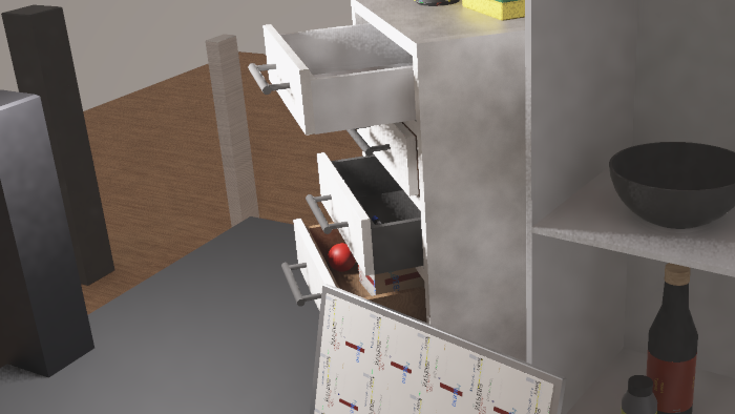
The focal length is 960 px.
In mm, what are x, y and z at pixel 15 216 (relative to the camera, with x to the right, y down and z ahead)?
(-498, 14, 1382)

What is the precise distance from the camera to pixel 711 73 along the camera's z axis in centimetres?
119.3

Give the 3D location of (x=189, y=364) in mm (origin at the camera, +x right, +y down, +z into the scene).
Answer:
(-273, 241, 1484)

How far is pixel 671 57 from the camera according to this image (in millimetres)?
1217

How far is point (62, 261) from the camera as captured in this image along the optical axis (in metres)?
1.468

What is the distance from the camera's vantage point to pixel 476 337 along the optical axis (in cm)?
127.9

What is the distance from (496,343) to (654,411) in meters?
0.228

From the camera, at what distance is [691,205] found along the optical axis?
3.275 ft

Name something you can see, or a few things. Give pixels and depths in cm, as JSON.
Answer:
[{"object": "bowl", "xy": [679, 174], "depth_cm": 112.6}]

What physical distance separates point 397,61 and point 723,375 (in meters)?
0.647

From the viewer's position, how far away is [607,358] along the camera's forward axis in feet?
4.497

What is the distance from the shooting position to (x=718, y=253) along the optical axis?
99.1cm

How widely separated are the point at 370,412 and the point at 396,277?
25.1 cm

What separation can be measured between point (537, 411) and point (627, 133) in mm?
446

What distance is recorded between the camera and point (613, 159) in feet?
3.581
